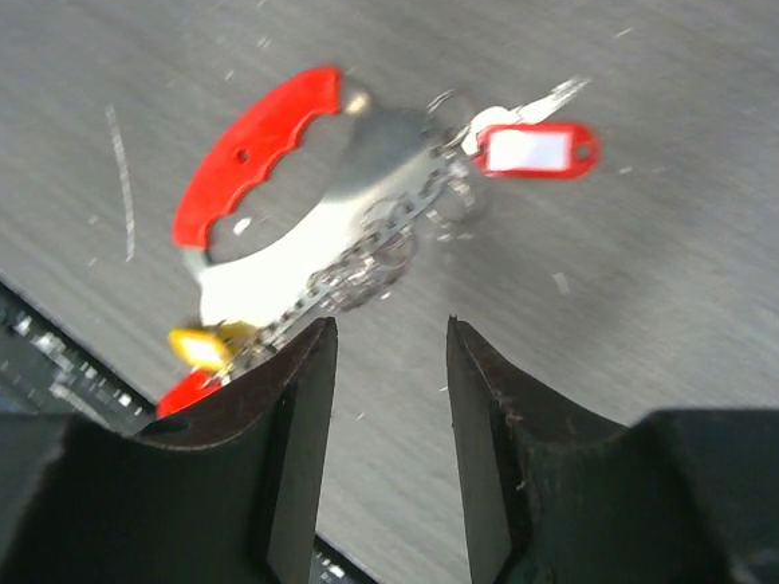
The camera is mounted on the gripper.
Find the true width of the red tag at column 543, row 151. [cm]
about 2.1 centimeters

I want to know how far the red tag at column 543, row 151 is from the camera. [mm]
about 209 millimeters

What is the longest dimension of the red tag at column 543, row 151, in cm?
about 4.6 centimeters

